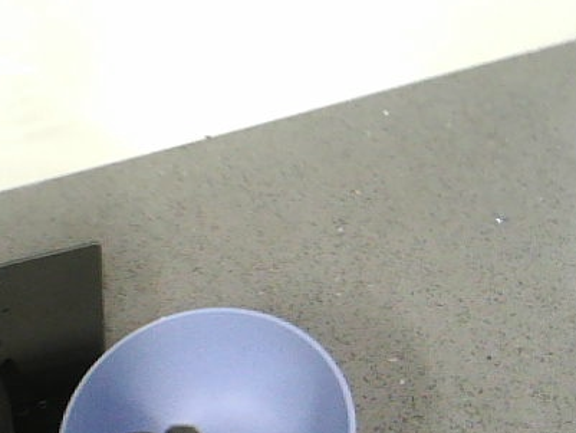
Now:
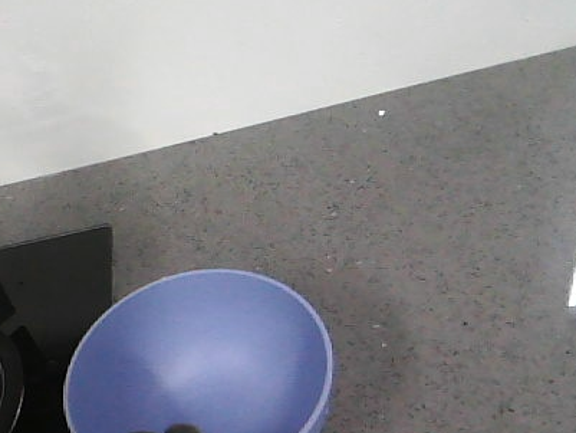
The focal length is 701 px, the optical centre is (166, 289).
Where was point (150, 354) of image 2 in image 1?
[150, 397]
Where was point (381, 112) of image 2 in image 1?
[385, 112]
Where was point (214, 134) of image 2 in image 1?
[207, 137]
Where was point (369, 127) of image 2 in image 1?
[374, 129]
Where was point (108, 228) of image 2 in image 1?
[97, 245]
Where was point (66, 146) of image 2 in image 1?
[50, 153]
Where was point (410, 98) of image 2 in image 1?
[416, 97]
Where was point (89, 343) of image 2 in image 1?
[85, 394]
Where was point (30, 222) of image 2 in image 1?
[14, 238]
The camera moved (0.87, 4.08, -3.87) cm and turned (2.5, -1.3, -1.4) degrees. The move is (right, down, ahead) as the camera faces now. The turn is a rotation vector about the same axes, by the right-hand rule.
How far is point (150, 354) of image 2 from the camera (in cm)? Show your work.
Match in image 1: (150, 397)
Lens distortion: small
Corrected for the turn = (150, 397) rotated by (-2.5, 1.3, 1.4) degrees = (163, 428)
Disparity in y = 428 - 354 = 74 px
Pixels from centre = 428 - 289 = 139 px
Depth = (focal length * move down - pixels from centre * move ahead) / disparity = (701 * 4.08 - 139 * (-3.87)) / 74 = (2860.08 - (-537.93)) / 74 = 3398.01 / 74 = 45.9 cm
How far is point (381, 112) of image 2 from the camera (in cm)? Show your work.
Match in image 1: (385, 112)
Lens distortion: small
Corrected for the turn = (385, 112) rotated by (-2.5, 1.3, 1.4) degrees = (404, 149)
Disparity in y = 149 - 112 = 37 px
Pixels from centre = 149 - 289 = -140 px
Depth = (focal length * move down - pixels from centre * move ahead) / disparity = (701 * 4.08 - (-140) * (-3.87)) / 37 = (2860.08 - 541.8) / 37 = 2318.28 / 37 = 62.7 cm
